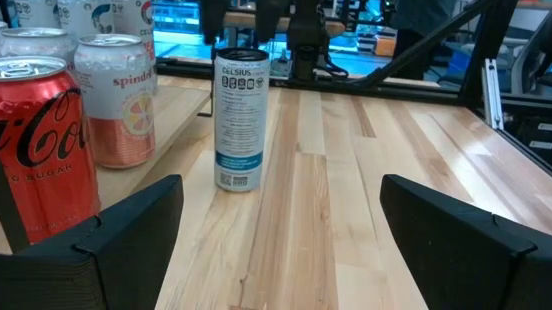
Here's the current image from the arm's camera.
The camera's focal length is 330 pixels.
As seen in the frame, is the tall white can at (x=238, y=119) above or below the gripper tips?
above

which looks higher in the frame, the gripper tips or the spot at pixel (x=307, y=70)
the spot at pixel (x=307, y=70)

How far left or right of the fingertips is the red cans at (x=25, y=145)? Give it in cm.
left by 14.6

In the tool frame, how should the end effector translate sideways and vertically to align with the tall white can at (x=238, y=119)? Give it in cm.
left by 2.5 and down by 4.4

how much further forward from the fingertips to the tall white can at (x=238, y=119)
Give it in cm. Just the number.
21.7

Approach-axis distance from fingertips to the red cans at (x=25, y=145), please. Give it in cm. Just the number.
8.1

